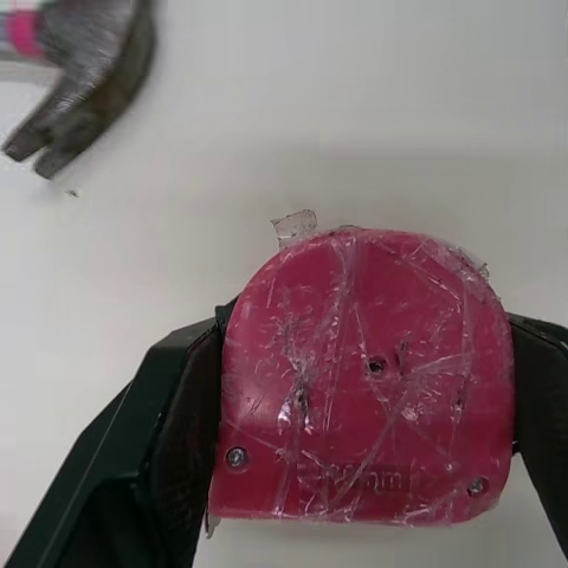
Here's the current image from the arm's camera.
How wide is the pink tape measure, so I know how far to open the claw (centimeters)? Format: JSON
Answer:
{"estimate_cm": 5.4}
